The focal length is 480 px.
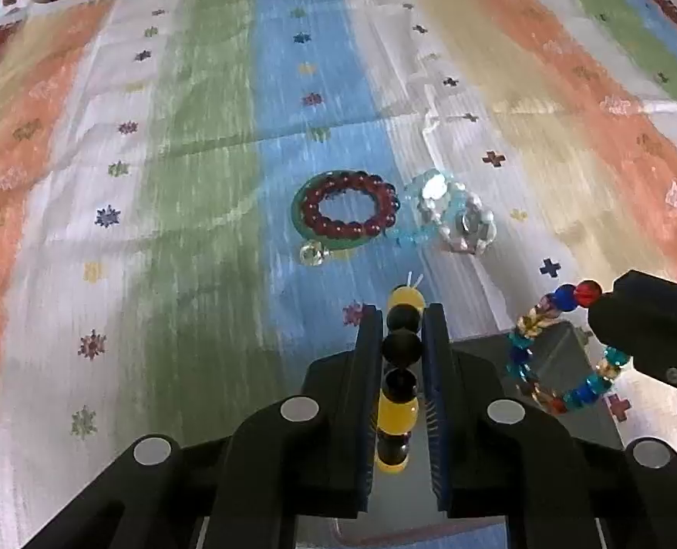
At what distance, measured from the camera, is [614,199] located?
36.2cm

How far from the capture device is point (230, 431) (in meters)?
0.265

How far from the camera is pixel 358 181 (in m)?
0.375

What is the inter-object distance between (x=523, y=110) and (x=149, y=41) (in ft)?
1.446

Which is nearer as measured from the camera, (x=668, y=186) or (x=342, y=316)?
(x=342, y=316)

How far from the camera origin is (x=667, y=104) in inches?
17.43

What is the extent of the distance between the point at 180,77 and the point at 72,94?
0.134 m

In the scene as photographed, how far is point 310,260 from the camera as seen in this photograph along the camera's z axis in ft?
1.111

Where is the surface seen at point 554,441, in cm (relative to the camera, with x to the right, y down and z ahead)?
(3.4, 2.9, 6.9)

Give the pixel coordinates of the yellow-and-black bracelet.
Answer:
[401,376]

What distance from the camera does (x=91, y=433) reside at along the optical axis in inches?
10.15

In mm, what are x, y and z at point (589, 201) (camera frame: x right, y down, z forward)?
(213, -58, 360)

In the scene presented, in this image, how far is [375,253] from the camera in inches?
13.41

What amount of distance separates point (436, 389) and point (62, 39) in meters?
0.674

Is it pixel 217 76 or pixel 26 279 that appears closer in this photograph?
pixel 26 279

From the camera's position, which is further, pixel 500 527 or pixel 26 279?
pixel 26 279

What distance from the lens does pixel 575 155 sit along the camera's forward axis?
387mm

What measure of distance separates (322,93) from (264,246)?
186mm
